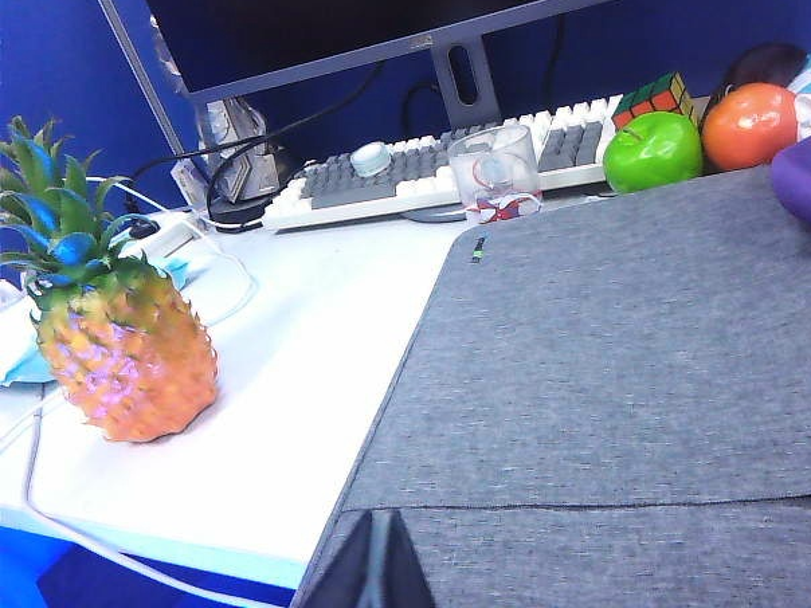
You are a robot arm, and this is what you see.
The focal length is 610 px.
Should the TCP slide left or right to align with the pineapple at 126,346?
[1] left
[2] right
1
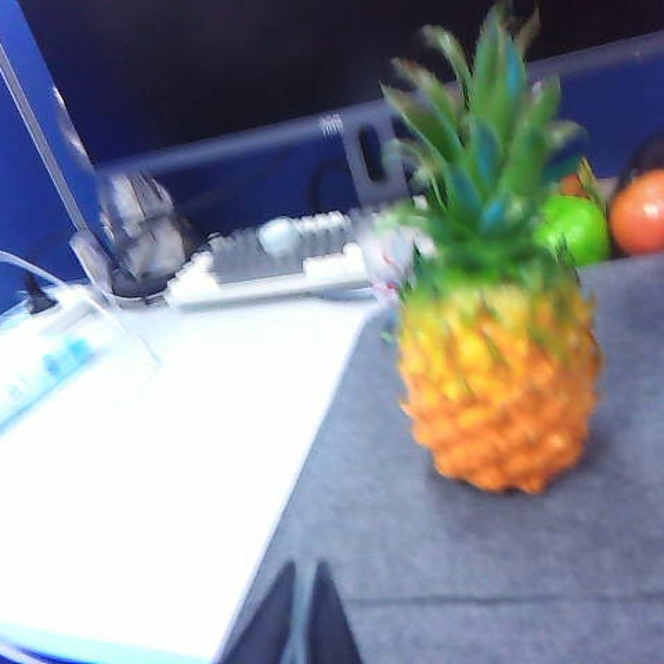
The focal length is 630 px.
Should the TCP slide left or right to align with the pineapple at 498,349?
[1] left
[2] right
2
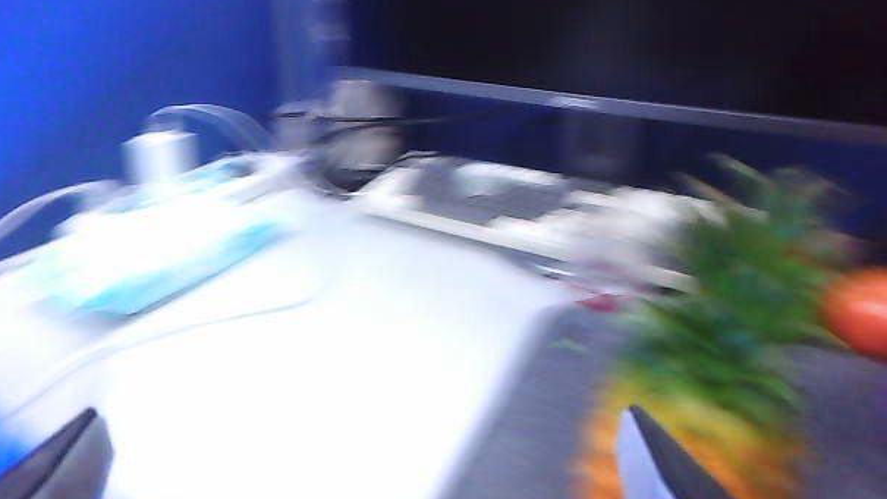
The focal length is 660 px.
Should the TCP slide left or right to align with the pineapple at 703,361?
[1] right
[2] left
1
